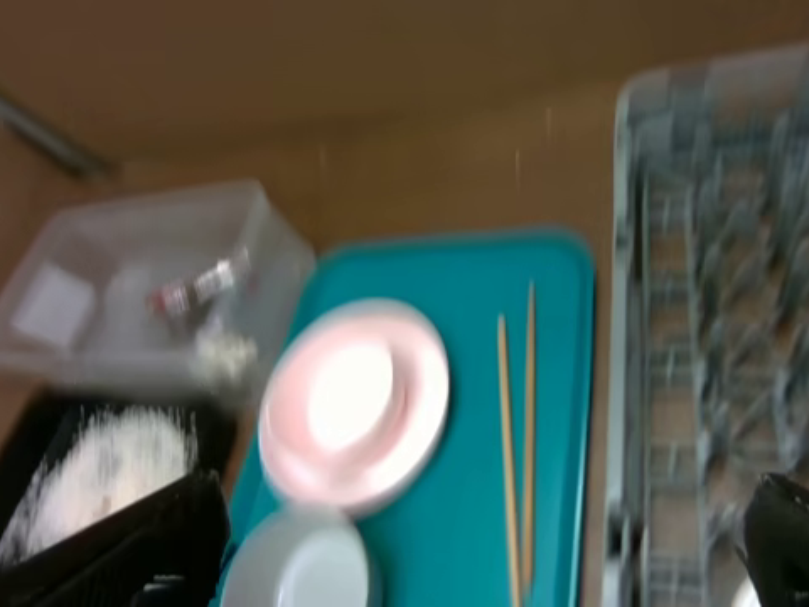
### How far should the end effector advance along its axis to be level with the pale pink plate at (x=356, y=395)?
~32.7 cm

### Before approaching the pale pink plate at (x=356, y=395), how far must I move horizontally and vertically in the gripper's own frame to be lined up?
left: 11.3 cm and down: 20.1 cm

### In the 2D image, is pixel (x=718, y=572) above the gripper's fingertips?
no

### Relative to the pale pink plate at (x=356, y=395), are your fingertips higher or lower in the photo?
lower

